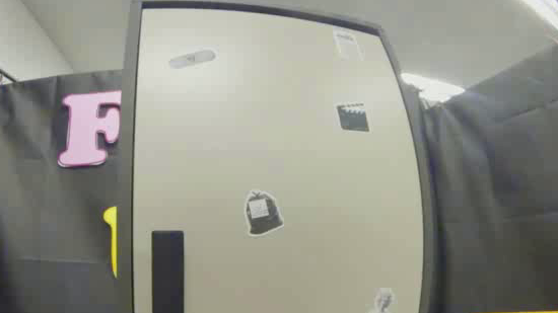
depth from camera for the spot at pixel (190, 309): In camera coordinates, the spot at pixel (190, 309) has a depth of 0.290 m.
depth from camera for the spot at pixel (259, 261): The camera sees the spot at pixel (259, 261) at a depth of 0.331 m.
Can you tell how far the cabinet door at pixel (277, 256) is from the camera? The cabinet door at pixel (277, 256) appears at a camera distance of 0.340 m.
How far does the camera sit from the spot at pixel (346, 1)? The depth of the spot at pixel (346, 1) is 2.295 m.
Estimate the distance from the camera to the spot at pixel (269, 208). From the lens, the spot at pixel (269, 208) is about 0.353 m away.
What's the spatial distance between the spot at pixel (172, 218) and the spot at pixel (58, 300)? Measured point to point, the spot at pixel (172, 218) and the spot at pixel (58, 300) are 0.755 m apart.
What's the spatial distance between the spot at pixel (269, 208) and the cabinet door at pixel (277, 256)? Going straight from the spot at pixel (269, 208) to the cabinet door at pixel (277, 256) covers 0.061 m.
